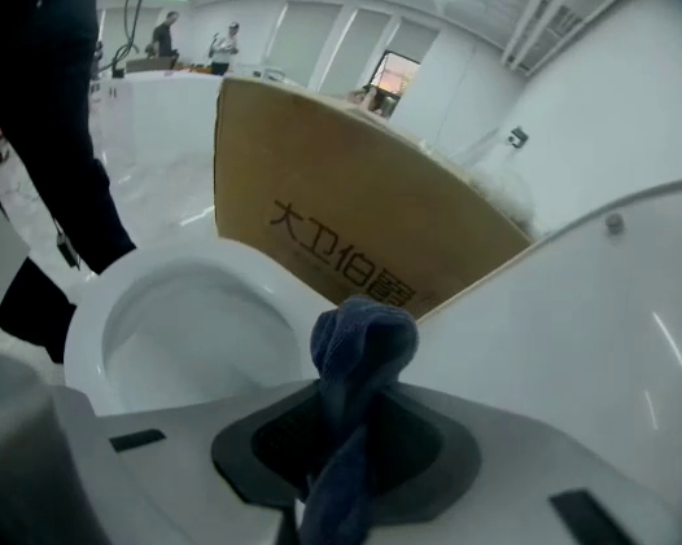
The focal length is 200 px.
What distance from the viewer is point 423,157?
0.755 ft

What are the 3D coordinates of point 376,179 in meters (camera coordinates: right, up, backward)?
(0.054, 0.145, -0.287)

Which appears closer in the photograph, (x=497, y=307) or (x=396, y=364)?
(x=396, y=364)

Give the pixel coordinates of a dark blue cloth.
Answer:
[363, 335]

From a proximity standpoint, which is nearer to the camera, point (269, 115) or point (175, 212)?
point (269, 115)

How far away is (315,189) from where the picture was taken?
0.347 meters

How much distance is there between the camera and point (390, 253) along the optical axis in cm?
34.4

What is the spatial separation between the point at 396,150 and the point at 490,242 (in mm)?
184

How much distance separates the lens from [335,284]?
0.444m

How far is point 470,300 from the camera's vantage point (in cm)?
18.4

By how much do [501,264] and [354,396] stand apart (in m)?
0.280

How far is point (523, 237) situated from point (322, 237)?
1.121ft

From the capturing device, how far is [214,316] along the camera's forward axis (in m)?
0.333

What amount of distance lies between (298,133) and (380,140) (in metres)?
0.148

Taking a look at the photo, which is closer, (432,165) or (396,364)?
(396,364)

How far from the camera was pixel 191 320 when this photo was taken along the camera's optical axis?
31.7 centimetres

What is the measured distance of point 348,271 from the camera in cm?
40.9

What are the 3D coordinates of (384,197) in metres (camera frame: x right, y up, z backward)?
(0.067, 0.119, -0.296)
